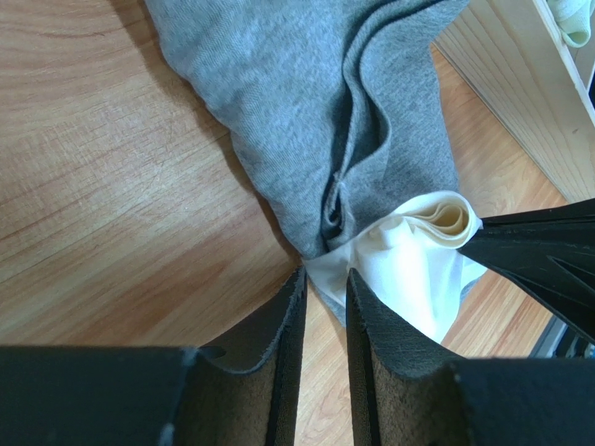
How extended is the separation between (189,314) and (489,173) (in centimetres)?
19.7

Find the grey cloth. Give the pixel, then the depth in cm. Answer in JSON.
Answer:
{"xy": [317, 112], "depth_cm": 12.9}

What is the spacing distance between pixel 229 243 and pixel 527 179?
239 mm

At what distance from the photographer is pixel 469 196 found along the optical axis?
227mm

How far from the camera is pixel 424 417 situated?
40mm

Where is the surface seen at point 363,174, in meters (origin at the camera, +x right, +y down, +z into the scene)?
(0.024, -0.017, 0.143)

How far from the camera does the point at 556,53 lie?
15.6cm

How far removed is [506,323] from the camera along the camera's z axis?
29.5cm

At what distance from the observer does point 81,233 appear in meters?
0.105

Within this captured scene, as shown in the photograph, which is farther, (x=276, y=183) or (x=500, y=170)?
(x=500, y=170)

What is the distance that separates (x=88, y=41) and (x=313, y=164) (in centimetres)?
6.8

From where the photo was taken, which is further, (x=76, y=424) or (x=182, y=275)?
(x=182, y=275)

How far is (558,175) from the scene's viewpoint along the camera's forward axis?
28.9cm

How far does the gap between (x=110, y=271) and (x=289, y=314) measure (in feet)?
0.164

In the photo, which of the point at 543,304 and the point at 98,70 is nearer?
the point at 98,70

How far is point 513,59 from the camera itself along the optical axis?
0.560 ft

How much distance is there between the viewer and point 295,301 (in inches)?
4.35

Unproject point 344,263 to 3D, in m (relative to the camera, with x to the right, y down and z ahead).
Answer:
(0.017, 0.014, 0.143)
